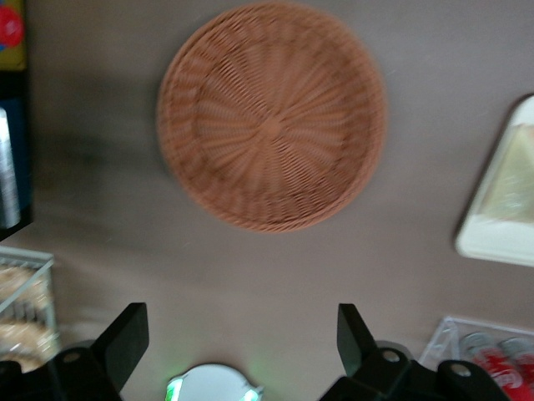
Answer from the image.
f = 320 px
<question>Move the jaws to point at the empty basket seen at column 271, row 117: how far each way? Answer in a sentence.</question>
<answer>It needs 1.7 cm right and 12.4 cm up.</answer>
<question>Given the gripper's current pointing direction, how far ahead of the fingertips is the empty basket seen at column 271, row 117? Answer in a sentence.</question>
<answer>I'd say 31.6 cm.</answer>
